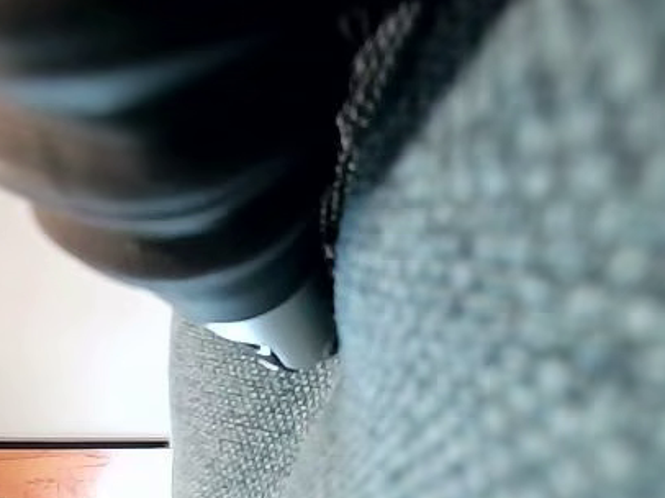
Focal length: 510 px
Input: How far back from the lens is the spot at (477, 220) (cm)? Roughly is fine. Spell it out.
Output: Six centimetres.
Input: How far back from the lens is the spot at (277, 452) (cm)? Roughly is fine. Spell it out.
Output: Twelve centimetres.
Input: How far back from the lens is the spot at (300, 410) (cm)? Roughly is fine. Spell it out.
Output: Eleven centimetres.
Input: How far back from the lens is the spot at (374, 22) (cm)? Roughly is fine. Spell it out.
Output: Seven centimetres.
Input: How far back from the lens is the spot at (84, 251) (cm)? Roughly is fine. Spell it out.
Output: Seven centimetres.
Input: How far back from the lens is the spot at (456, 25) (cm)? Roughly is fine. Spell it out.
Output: Six centimetres.
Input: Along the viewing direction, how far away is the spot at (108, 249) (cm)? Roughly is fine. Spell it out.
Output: Eight centimetres.
